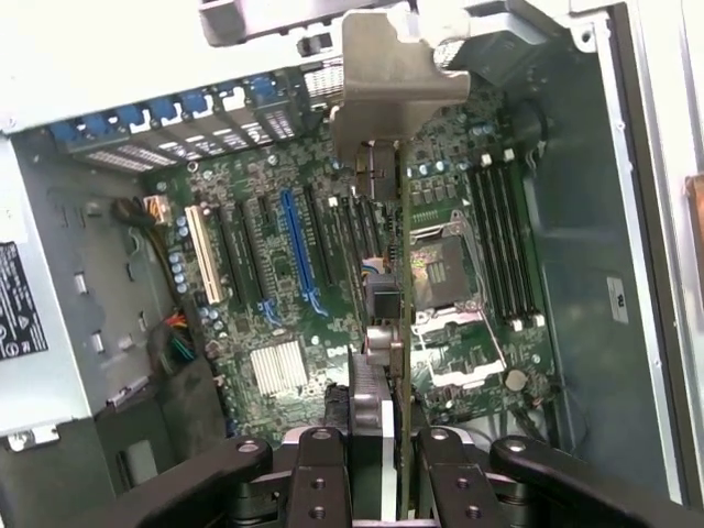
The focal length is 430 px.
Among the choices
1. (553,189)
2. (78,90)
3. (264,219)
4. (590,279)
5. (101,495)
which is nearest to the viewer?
(78,90)

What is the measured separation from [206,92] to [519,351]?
1.093 feet

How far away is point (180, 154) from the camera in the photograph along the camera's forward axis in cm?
34.4

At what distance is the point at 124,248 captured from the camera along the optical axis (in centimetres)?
32.9

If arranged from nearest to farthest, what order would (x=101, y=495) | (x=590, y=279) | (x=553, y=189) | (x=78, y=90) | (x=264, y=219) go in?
1. (x=78, y=90)
2. (x=101, y=495)
3. (x=590, y=279)
4. (x=553, y=189)
5. (x=264, y=219)

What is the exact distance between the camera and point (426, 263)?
1.269 ft

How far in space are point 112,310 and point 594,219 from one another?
327 millimetres

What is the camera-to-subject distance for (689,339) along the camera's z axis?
0.247 m

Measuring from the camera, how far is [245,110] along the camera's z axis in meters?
0.277

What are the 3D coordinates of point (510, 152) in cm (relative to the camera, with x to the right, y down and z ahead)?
(13.4, -9.8, 36.2)

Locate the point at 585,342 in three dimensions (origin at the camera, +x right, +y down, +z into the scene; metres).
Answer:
(0.182, 0.057, 0.334)

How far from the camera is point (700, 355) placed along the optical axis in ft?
0.820

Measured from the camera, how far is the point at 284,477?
0.311ft

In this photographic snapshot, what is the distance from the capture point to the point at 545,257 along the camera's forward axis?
0.376m

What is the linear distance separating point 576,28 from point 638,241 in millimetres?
122

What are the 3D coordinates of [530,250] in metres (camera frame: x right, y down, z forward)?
(0.162, -0.017, 0.388)

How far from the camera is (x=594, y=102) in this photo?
0.247 meters

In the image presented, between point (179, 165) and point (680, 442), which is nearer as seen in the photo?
point (680, 442)

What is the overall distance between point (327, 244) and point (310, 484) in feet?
1.008

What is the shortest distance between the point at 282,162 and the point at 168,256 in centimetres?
13.1

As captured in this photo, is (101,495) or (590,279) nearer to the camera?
(101,495)

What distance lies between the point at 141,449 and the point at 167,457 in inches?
0.77

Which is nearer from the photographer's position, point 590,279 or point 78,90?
point 78,90
